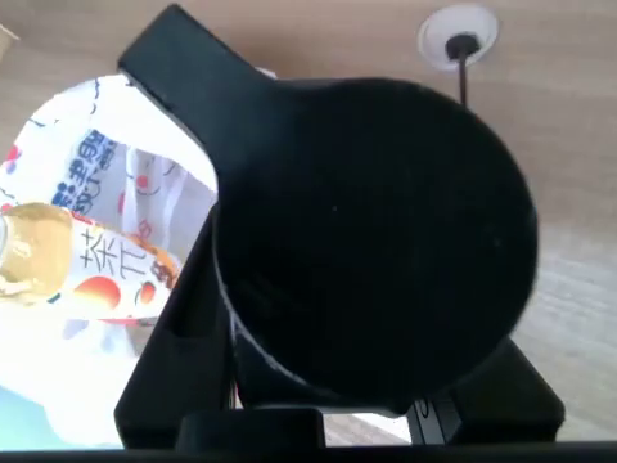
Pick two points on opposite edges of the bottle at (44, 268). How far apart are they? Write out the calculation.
Actual size ≈ 6.2 cm
Edge pixels: (37, 306), (58, 207)
Size in the image = sqrt((58 - 37)^2 + (306 - 207)^2) = 101 px
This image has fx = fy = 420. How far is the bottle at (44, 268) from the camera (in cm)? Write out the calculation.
Depth = focal length * actual size / size in the image = 420 * 6.2 / 101 = 25.8 cm
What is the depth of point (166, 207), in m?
0.384
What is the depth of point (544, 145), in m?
0.281
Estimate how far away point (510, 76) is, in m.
0.305
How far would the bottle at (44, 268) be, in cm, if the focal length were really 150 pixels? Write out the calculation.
Depth = focal length * actual size / size in the image = 150 * 6.2 / 101 = 9.2 cm
